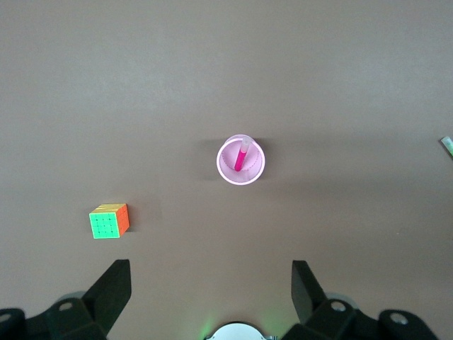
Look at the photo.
- The pink marker at (241,158): how do the jaws need to move on all three axes to get there (mm)? Number only. Positive means left and down and forward.
= (-36, -57, +392)
